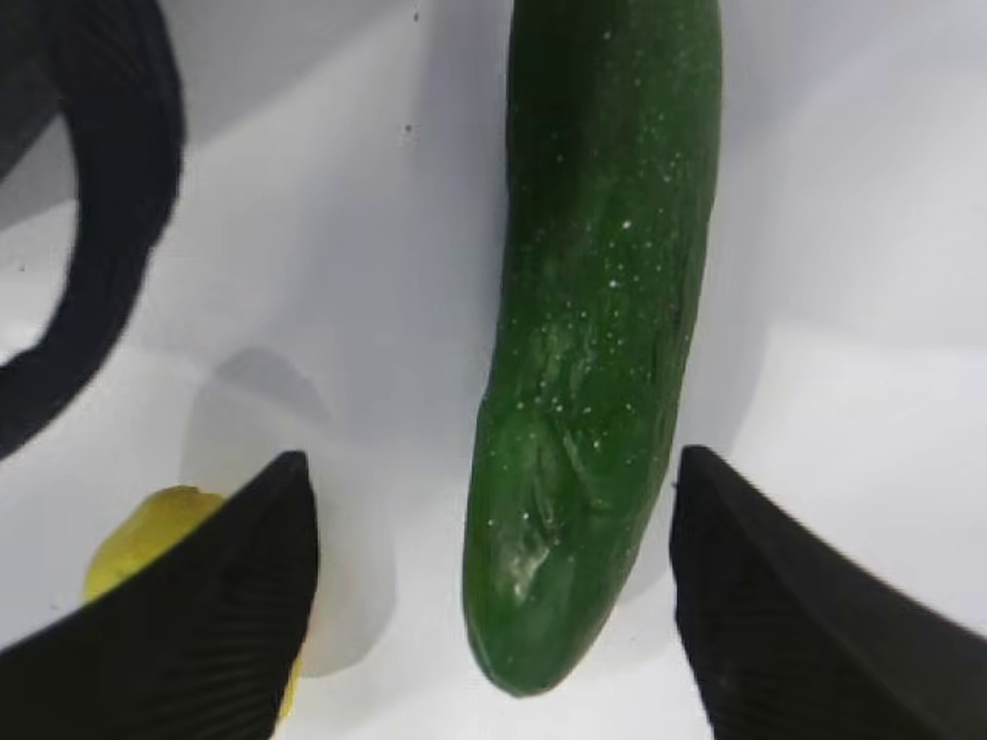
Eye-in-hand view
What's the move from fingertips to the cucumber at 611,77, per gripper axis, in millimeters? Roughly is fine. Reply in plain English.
That's 24 mm right, 60 mm up and 47 mm forward.

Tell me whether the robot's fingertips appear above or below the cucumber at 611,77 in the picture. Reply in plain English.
In the picture, the robot's fingertips are below the cucumber at 611,77.

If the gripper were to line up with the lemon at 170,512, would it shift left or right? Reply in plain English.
left

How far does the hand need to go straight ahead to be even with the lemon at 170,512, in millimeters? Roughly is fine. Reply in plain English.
Roughly 56 mm.

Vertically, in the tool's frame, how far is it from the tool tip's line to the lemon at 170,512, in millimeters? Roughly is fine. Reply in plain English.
43 mm down.

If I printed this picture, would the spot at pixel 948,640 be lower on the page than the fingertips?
Yes.

